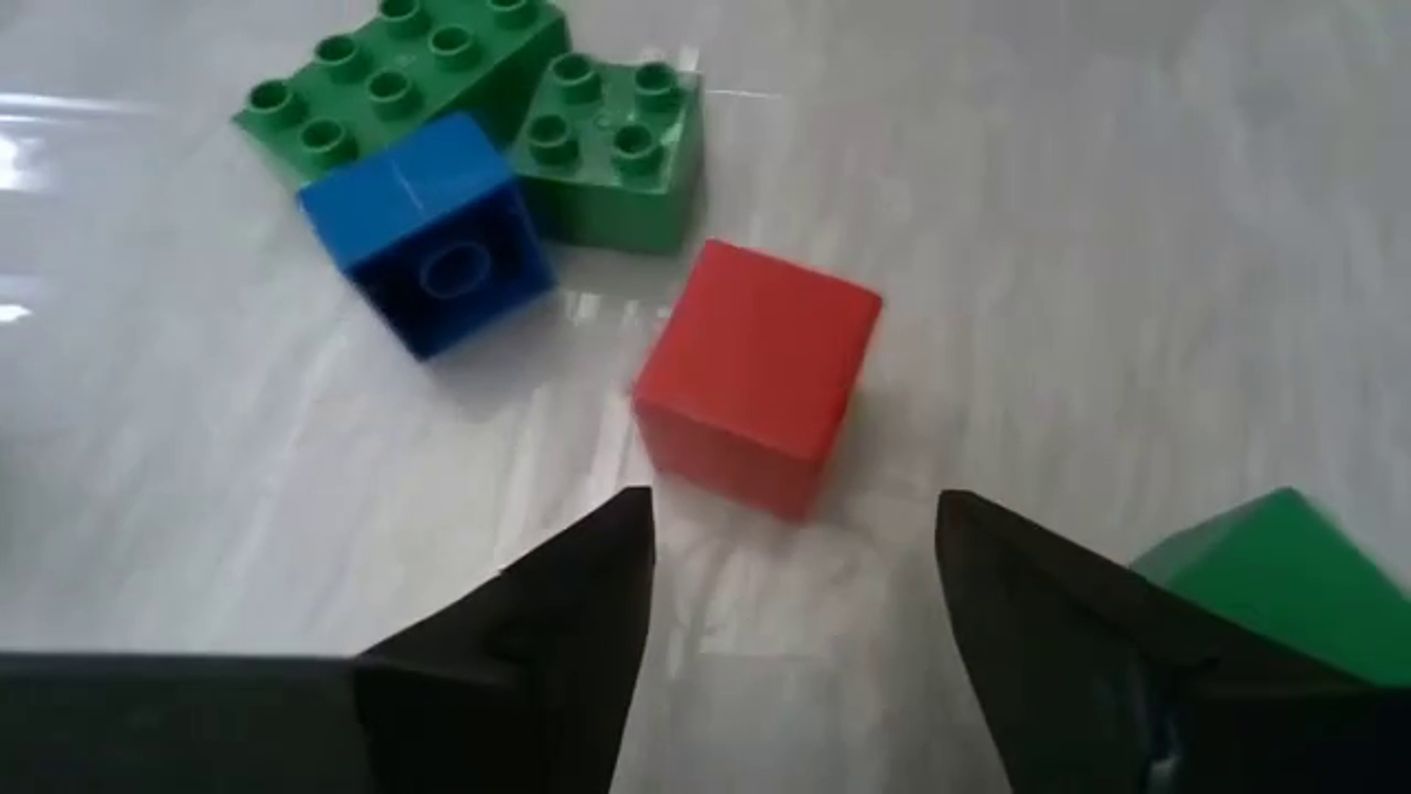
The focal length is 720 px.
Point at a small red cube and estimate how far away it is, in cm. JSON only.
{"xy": [746, 378], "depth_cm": 10.0}
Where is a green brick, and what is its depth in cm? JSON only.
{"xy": [448, 56], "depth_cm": 13.9}
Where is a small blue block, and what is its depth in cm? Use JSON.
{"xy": [419, 219], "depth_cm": 11.2}
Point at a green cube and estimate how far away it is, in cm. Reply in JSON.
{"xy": [1266, 565], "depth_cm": 9.0}
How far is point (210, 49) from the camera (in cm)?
17.7
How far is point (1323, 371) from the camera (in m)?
0.135
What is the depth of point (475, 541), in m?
0.123
